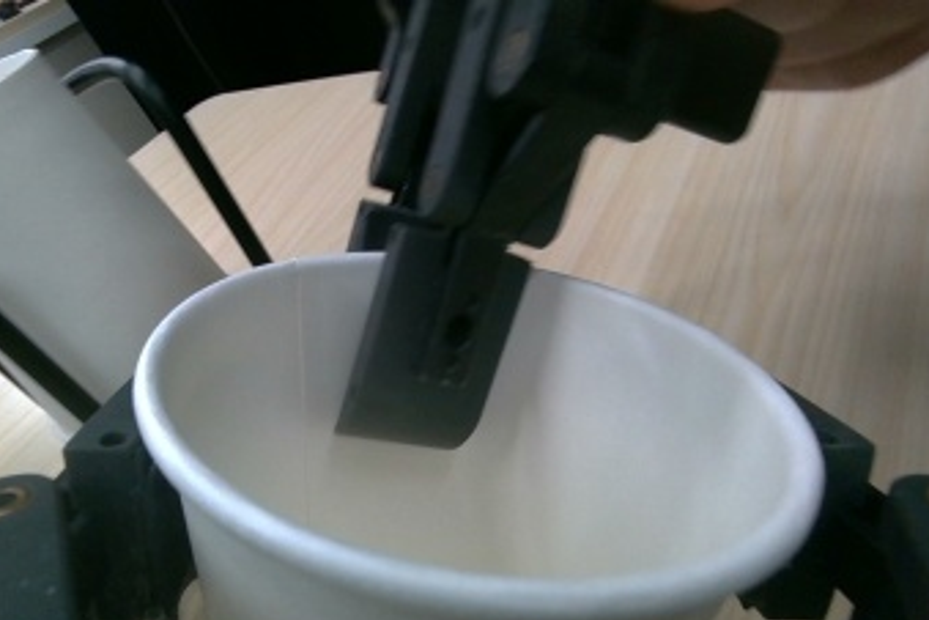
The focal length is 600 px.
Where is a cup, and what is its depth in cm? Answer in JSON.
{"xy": [560, 541], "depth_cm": 9.6}
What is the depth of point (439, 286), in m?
0.09
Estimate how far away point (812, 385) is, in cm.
17.1
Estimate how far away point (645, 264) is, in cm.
22.8
